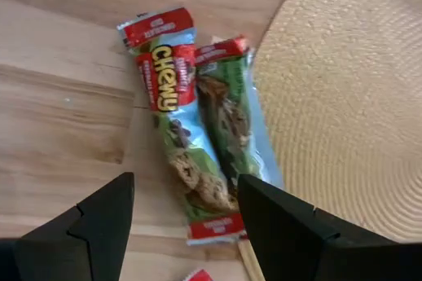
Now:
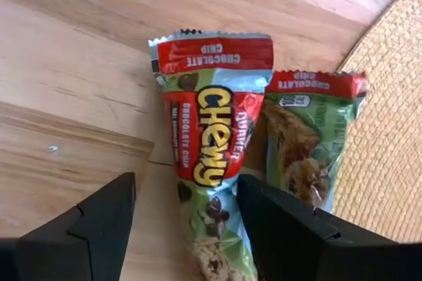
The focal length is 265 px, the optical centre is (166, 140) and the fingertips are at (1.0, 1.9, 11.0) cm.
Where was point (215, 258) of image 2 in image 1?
[187, 166]
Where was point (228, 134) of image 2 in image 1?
[174, 74]
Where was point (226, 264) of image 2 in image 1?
[195, 169]
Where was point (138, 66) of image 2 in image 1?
[116, 40]
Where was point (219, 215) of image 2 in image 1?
[179, 128]
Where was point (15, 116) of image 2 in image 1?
[42, 80]
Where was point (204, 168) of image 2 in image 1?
[163, 99]
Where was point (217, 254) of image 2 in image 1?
[187, 163]
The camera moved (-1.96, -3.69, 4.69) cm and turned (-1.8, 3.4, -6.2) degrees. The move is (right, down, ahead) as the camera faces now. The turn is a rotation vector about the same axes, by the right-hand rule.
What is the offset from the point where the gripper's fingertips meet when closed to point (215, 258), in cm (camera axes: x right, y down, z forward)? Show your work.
Match in image 1: (187, 166)
Lens distortion: small
Without the rotation = (187, 166) rotated by (1.8, -3.4, 6.2) degrees = (169, 159)
Shift in y = 159 - 258 = -99 px
Pixels from centre = 159 - 140 = 19 px
Depth = (focal length · move down - pixels from centre · move ahead) / shift = (265 · (-3.69) - 19 · 4.69) / (-99) = (-977.85 - 89.11) / (-99) = -1066.96 / (-99) = 10.8 cm
Right of the camera = (x - centre x) · depth / focal length = (215 - 166) · 10.8 / 265 = 2.0 cm
Down from the camera = (y - centre y) · depth / focal length = (258 - 140) · 10.8 / 265 = 4.8 cm
Offset = (right, down, depth) - fingertips = (2.0, 4.8, 10.8) - (1.0, 1.9, 11.0) = (1.0, 2.9, -0.2) cm
Would the fingertips close on that exact spot? no
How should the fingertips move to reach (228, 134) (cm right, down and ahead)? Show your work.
Match in image 1: (174, 74)
Lens distortion: small
Without the rotation = (174, 74) rotated by (1.8, -3.4, 6.2) degrees = (166, 66)
Shift in y = 66 - 134 = -68 px
Pixels from centre = 66 - 140 = -74 px
Depth = (focal length · move down - pixels from centre · move ahead) / shift = (265 · (-3.69) - (-74) · 4.69) / (-68) = (-977.85 - (-347.06)) / (-68) = -630.79 / (-68) = 9.3 cm
Right of the camera = (x - centre x) · depth / focal length = (228 - 166) · 9.3 / 265 = 2.2 cm
Down from the camera = (y - centre y) · depth / focal length = (134 - 140) · 9.3 / 265 = -0.2 cm
Offset = (right, down, depth) - fingertips = (2.2, -0.2, 9.3) - (1.0, 1.9, 11.0) = (1.2, -2.1, -1.7) cm
Would the fingertips close on that exact spot? no
